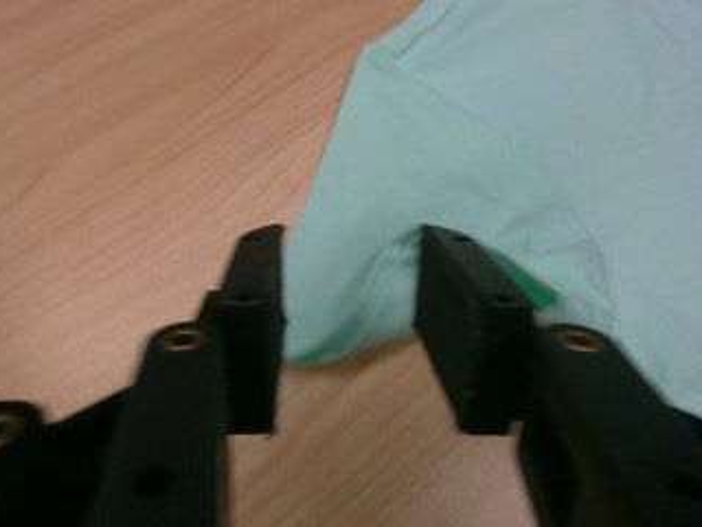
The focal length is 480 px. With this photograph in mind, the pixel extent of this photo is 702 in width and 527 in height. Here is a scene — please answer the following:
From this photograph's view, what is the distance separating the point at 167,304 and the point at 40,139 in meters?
0.101

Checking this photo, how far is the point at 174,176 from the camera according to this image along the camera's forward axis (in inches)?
7.28

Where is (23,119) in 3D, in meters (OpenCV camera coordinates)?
(-0.145, -0.064, 0.198)

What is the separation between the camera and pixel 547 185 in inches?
7.19

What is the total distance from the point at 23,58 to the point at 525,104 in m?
0.230

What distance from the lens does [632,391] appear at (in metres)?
0.066

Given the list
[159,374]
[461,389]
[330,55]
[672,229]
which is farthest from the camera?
[330,55]

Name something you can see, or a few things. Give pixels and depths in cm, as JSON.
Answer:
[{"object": "shirt", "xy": [527, 132], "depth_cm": 19.2}]

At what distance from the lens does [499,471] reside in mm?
142

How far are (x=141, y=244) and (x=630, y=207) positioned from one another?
17.9cm

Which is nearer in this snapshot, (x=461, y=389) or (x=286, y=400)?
(x=461, y=389)

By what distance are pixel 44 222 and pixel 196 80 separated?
0.289 ft

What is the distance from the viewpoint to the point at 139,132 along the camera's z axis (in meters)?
0.194

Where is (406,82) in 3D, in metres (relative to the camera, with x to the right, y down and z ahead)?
(0.023, -0.077, 0.204)

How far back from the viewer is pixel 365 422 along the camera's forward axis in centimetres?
14.7

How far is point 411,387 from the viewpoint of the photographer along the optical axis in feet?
0.498

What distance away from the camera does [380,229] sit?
174mm

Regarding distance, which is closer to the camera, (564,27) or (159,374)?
(159,374)
